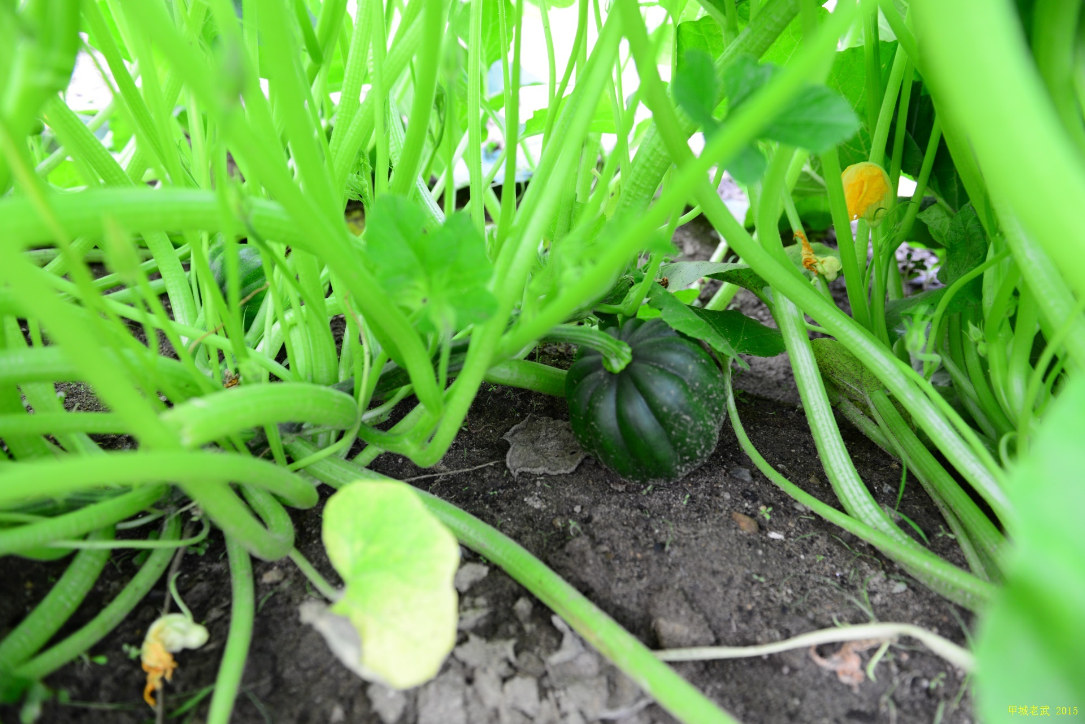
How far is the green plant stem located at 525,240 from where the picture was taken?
About 17.7 in.
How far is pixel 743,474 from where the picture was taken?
About 22.9 in.
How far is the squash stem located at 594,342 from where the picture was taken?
About 21.6 in.
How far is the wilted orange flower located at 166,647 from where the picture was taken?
About 16.5 in.
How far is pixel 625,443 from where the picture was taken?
About 21.5 in.
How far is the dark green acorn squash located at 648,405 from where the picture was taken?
About 21.6 in.
